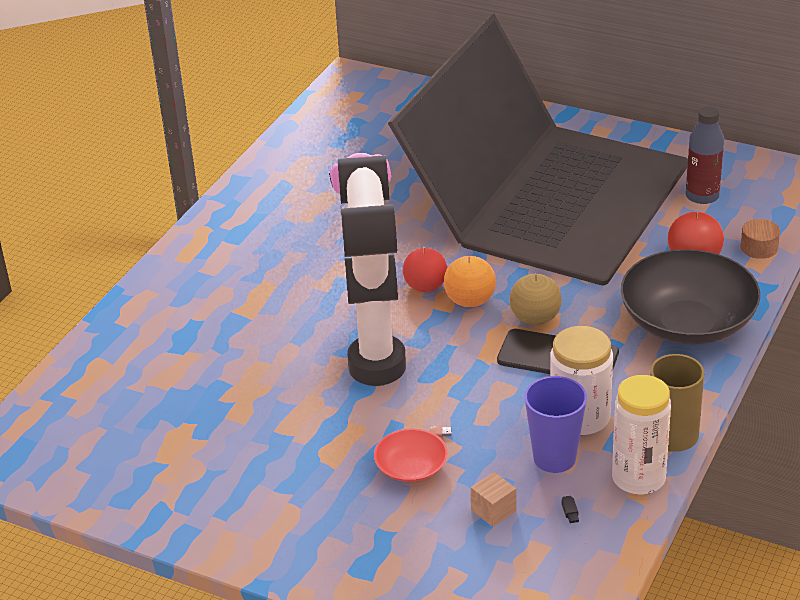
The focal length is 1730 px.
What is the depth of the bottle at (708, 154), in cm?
259.5
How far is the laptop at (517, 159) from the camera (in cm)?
259.2
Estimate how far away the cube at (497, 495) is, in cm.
221.9
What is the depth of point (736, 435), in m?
3.200
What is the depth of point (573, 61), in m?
2.875
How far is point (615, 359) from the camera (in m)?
2.373
